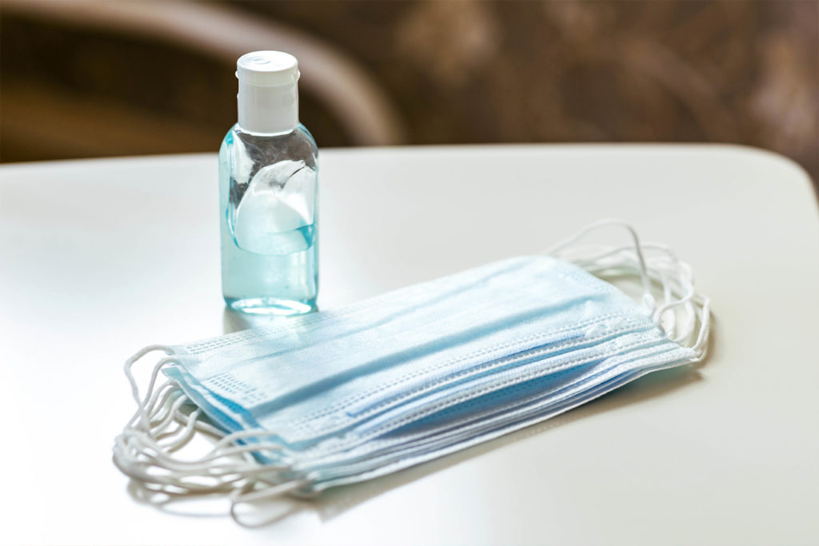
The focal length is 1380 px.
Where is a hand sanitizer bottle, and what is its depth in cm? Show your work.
Location: (268, 193)
Opposite edges: (268, 50), (270, 313)
Apparent span = √((270 - 268)² + (313 - 50)²) = 263 px
Real span ≈ 10.9 cm
Distance = focal length × real span / apparent span = 1380 × 10.9 / 263 = 57.2 cm
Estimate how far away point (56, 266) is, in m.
0.631
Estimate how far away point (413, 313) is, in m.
0.577
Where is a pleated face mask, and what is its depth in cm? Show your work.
Location: (409, 372)
Opposite edges: (113, 450), (704, 299)
Apparent span = √((704 - 113)² + (450 - 299)²) = 610 px
Real span ≈ 23.5 cm
Distance = focal length × real span / apparent span = 1380 × 23.5 / 610 = 53.2 cm
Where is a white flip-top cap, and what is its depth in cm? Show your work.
Location: (268, 92)
Opposite edges: (266, 50), (269, 132)
Apparent span = √((269 - 266)² + (132 - 50)²) = 82 px
Real span ≈ 3.2 cm
Distance = focal length × real span / apparent span = 1380 × 3.2 / 82 = 53.9 cm
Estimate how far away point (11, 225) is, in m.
0.667
